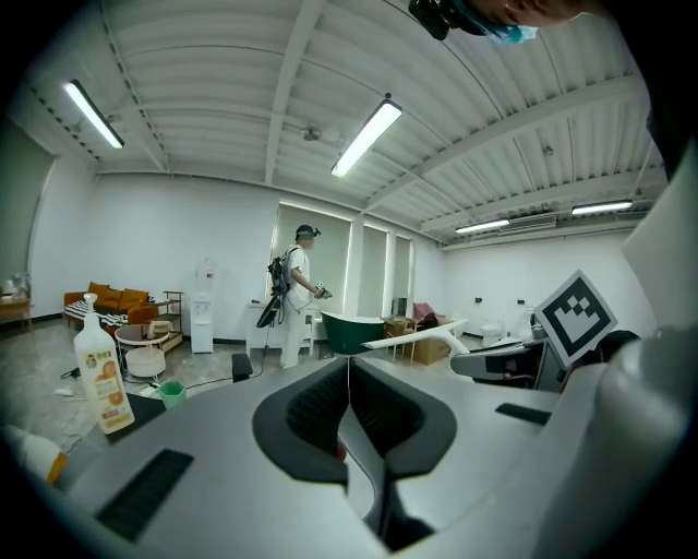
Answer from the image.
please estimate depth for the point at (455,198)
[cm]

285.2 cm.

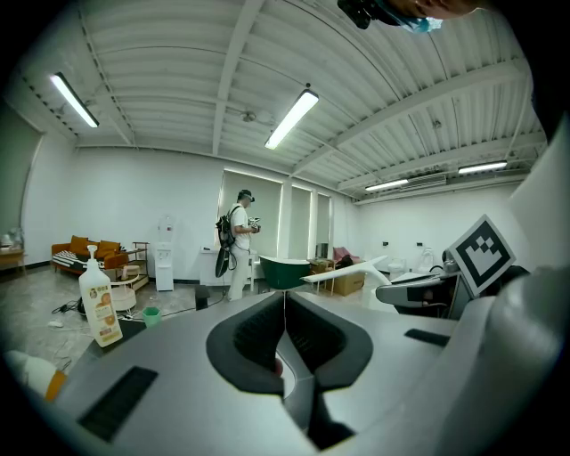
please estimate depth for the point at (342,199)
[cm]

493.0 cm.

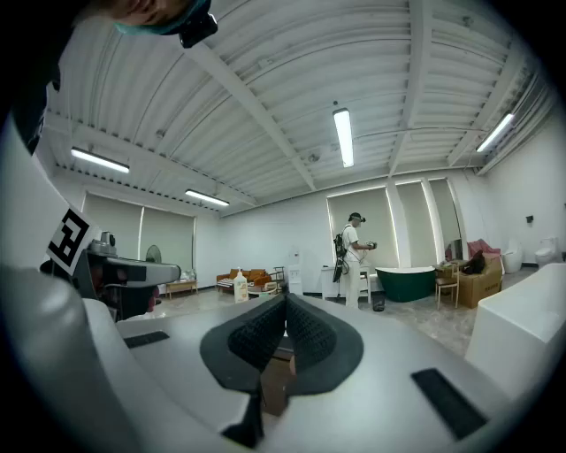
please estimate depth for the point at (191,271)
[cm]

386.7 cm.

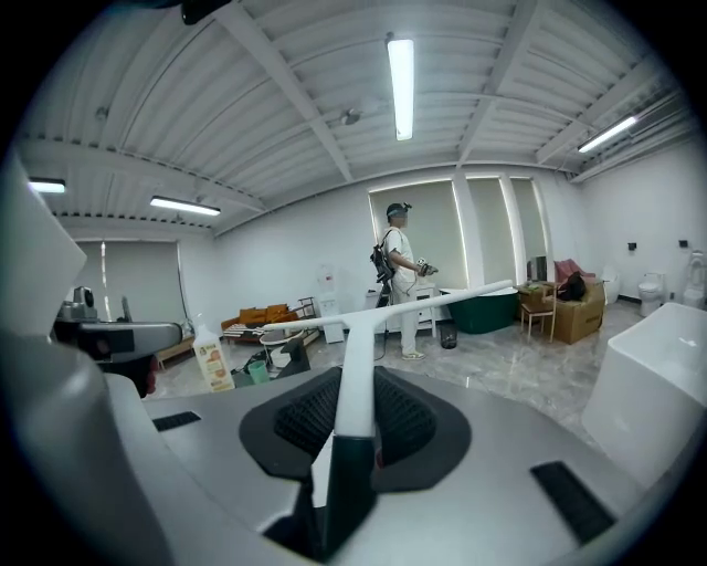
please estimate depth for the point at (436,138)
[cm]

200.1 cm.

